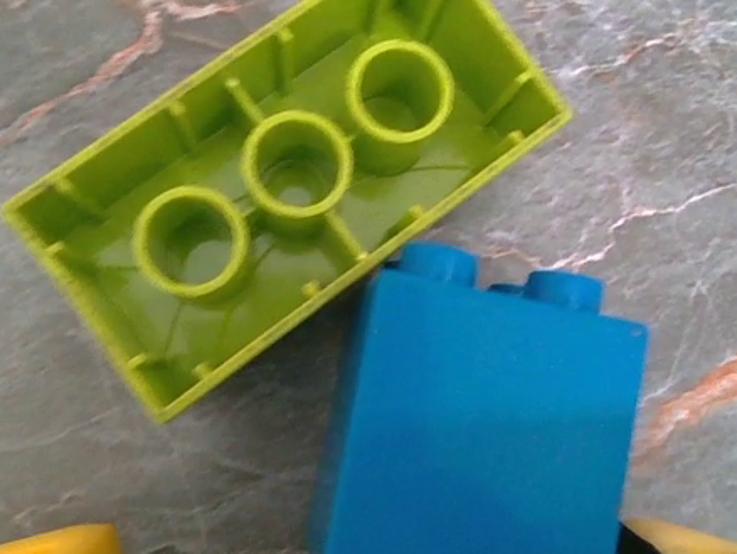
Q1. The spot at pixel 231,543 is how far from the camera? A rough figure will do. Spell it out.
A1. Ten centimetres

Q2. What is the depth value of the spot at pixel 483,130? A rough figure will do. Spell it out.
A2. Ten centimetres

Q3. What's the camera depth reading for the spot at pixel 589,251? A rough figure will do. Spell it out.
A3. Eleven centimetres

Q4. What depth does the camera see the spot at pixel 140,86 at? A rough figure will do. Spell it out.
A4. Ten centimetres

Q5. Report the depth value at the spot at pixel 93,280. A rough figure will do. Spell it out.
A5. Nine centimetres

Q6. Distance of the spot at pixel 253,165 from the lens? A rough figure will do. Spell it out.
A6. Eight centimetres

